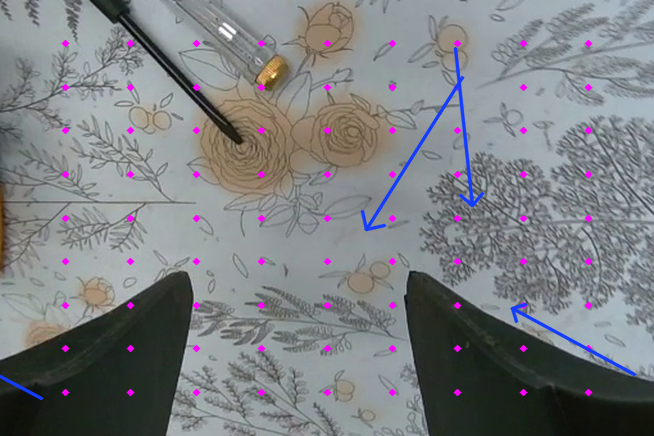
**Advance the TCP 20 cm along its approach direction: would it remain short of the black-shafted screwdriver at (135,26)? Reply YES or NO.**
NO.

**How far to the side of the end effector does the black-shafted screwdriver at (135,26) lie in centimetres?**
6.4 to the left

